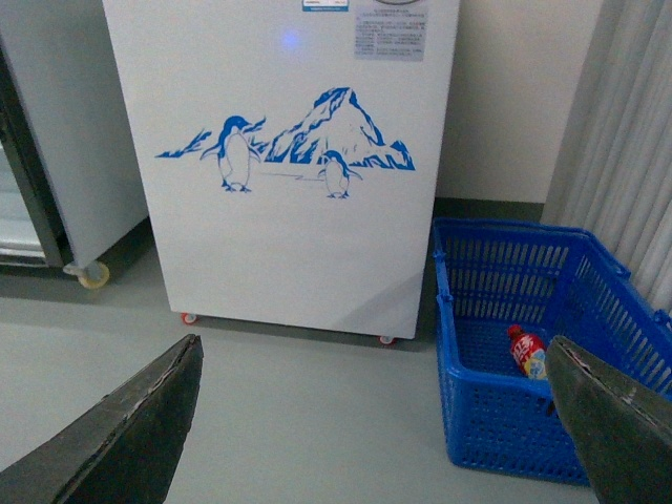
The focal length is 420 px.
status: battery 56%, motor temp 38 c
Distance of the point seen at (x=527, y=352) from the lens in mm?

about 787 mm

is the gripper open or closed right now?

it's open, with its two fingers wide apart.

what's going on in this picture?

a big white panel on small wheels with a blue drawing on it stands on a plain grey floor, next to a blue mesh container with a small red and pale item inside.

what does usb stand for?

universal serial bus

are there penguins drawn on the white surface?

yes, there are two penguins drawn on it in blue.

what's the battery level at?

56%

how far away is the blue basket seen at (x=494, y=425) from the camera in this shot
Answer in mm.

about 606 mm

